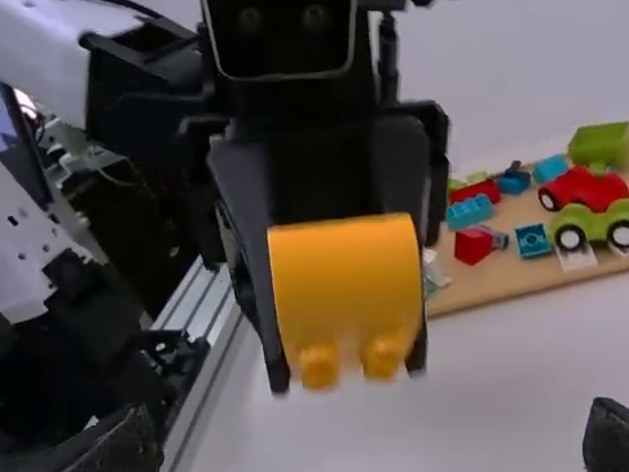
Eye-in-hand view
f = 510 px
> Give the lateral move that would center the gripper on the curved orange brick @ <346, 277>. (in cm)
left: 0.5
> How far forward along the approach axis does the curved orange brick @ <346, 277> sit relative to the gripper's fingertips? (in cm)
2.8
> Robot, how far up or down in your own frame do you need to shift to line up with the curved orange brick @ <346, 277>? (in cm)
up: 1.7
